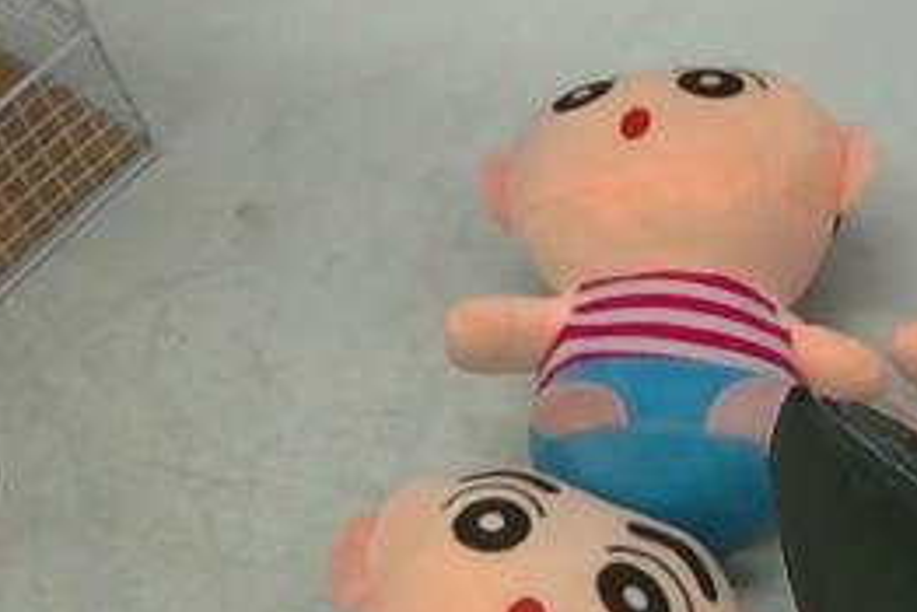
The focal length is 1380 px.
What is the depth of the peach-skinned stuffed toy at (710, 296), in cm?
46.9
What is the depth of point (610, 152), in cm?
45.6
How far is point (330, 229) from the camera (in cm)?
58.6
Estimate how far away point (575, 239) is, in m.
0.46
